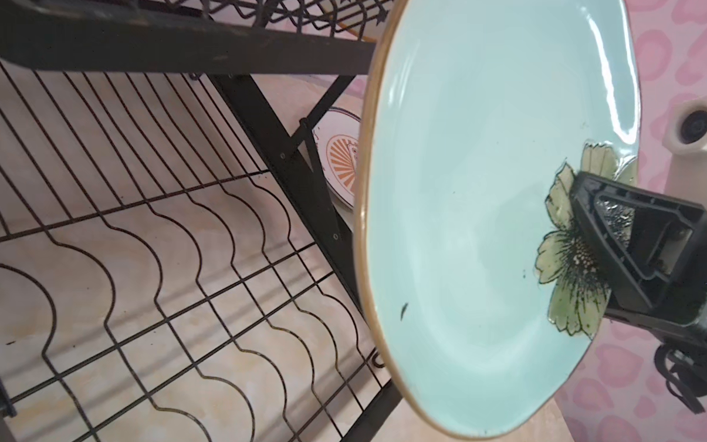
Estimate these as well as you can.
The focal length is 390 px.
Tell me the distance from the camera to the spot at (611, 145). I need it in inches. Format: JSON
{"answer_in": 8.0}
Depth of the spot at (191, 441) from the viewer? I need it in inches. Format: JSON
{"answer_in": 11.3}
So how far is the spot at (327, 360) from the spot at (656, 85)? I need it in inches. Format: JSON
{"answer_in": 25.1}
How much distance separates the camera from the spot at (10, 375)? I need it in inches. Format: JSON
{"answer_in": 10.1}
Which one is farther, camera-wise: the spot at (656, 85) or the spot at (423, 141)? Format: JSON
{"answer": "spot at (656, 85)"}
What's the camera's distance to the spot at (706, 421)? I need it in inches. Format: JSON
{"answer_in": 20.7}
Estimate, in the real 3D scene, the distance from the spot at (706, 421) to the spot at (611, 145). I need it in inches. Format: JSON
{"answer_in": 24.3}
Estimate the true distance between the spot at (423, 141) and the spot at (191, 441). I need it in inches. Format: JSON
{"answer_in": 10.8}
